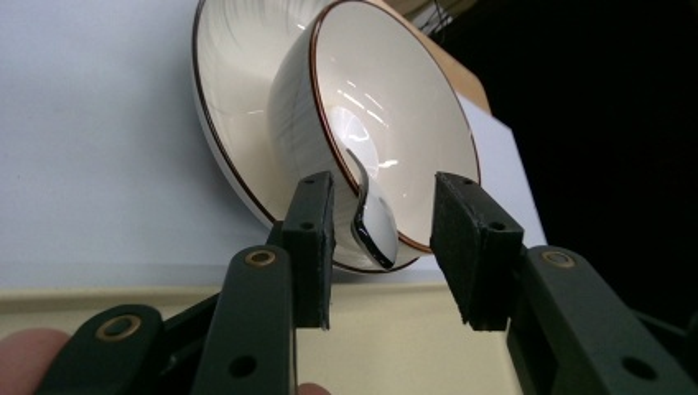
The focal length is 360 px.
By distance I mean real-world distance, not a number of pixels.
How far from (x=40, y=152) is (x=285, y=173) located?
81 mm

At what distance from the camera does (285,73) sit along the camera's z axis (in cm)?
13.4

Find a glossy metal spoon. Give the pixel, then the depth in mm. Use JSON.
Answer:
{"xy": [371, 216], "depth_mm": 92}

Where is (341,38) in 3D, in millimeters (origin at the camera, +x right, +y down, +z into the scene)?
(-3, -72, 162)

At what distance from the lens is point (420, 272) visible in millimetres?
251

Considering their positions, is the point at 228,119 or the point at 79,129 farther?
the point at 228,119

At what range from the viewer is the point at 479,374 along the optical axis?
0.846 feet

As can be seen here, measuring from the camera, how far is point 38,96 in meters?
0.12

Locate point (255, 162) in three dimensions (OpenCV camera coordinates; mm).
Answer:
(-44, -17, 170)

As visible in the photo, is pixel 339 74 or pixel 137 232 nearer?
pixel 137 232

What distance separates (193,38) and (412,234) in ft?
0.41

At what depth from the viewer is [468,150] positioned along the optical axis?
0.628 ft

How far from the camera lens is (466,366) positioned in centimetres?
24.8

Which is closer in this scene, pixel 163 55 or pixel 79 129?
pixel 79 129

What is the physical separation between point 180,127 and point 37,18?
60mm

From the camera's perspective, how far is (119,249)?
0.411 feet

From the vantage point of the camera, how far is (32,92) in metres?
0.12

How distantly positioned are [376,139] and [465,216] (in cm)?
12.3
